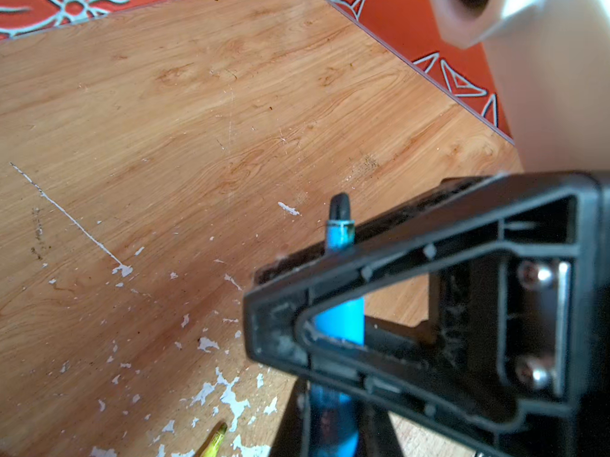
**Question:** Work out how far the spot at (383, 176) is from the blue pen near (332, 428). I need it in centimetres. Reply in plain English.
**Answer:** Straight line: 36.5 centimetres.

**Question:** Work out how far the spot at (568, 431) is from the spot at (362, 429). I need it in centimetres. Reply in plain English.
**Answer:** Straight line: 4.5 centimetres.

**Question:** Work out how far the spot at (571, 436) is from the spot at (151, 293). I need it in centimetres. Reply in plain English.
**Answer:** Straight line: 31.7 centimetres.

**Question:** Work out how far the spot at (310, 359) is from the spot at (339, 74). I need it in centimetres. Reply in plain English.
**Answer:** Straight line: 50.7 centimetres.

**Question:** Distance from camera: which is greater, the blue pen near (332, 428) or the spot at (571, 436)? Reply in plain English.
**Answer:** It would be the blue pen near (332, 428).

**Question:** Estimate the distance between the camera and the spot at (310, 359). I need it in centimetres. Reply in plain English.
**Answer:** Approximately 7.8 centimetres.

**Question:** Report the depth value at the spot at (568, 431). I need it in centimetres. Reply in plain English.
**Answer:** Maybe 6.2 centimetres.

